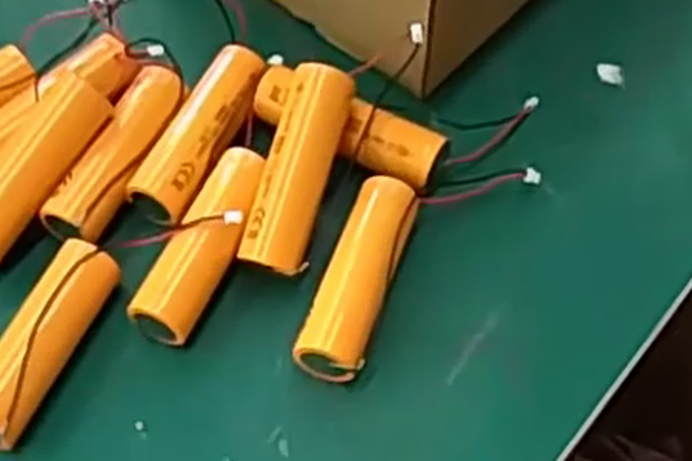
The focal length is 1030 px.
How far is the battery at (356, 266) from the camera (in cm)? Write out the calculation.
Endpoints: (392, 177), (319, 379)
Actual size: about 7.3 cm
Apparent size = sqrt((392 - 319)^2 + (379 - 177)^2) = 215 px
Distance = focal length * actual size / apparent size = 1030 * 7.3 / 215 = 35.0 cm
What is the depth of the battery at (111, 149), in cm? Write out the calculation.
Endpoints: (176, 74), (61, 235)
Actual size: about 7.0 cm
Apparent size = sqrt((176 - 61)^2 + (235 - 74)^2) = 198 px
Distance = focal length * actual size / apparent size = 1030 * 7.0 / 198 = 36.4 cm
